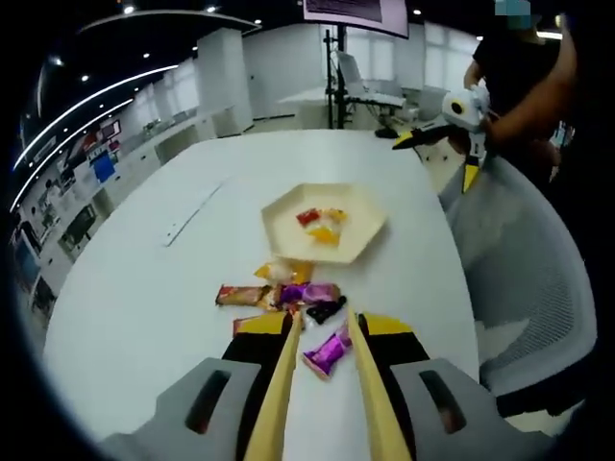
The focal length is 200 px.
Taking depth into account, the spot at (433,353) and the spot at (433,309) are 64 mm apart.
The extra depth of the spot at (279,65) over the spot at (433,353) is 3327 mm.
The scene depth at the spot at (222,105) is 3356 mm.
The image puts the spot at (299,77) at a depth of 3678 mm.
